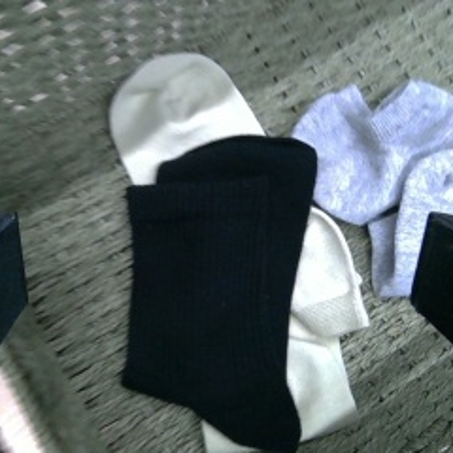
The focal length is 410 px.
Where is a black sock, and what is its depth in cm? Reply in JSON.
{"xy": [218, 221], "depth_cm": 20.5}
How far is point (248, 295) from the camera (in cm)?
20.4
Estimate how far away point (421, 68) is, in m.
0.26
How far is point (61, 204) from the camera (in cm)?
22.1
